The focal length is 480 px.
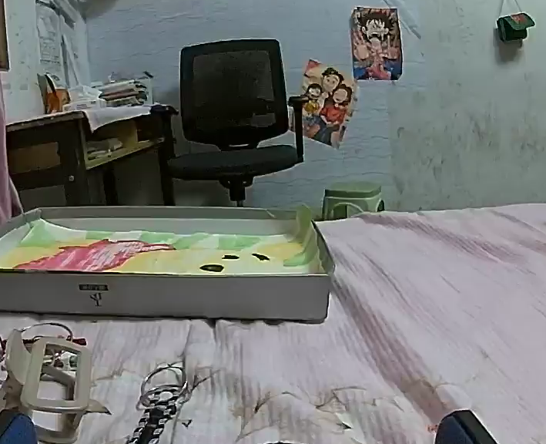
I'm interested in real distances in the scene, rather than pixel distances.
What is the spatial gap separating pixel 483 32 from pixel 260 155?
54.31 inches

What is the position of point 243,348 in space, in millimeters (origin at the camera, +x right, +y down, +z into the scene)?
(-18, 79, 292)

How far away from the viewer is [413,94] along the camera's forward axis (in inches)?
87.04

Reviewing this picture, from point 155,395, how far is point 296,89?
209.7 cm

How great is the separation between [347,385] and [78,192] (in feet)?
3.39

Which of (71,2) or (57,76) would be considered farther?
(71,2)

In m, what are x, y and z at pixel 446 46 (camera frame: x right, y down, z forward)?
(0.871, -0.889, 2.149)

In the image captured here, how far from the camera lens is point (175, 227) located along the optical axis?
578mm

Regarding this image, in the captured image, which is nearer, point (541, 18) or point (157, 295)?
point (157, 295)

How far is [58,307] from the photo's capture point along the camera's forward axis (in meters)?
0.34

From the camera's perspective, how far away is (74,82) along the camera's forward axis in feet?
6.33

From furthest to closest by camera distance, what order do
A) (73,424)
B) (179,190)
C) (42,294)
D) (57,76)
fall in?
(179,190), (57,76), (42,294), (73,424)

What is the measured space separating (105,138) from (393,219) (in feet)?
3.74

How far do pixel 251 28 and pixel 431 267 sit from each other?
1958 mm

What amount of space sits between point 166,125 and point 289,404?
176.1 centimetres

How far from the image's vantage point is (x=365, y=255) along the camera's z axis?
490mm

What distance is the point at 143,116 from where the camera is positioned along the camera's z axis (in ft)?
5.59

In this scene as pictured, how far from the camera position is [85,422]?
0.22m

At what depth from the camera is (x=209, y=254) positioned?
0.49m

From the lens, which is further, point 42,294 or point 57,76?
point 57,76

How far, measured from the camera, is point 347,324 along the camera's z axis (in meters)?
0.35

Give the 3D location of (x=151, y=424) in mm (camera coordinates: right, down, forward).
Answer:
(-62, 103, 221)

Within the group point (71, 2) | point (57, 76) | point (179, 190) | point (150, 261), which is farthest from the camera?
point (179, 190)
